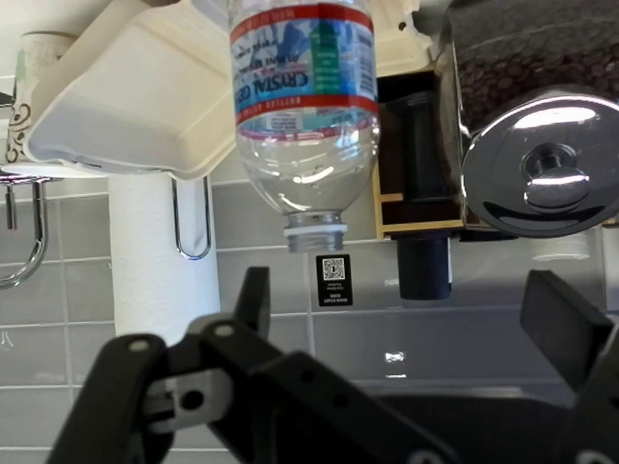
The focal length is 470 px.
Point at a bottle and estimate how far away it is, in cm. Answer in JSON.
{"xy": [304, 66], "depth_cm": 18.3}
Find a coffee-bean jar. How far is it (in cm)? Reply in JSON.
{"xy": [544, 58], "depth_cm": 33.6}
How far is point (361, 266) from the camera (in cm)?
67.7
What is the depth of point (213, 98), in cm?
50.4
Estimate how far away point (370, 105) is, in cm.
19.6
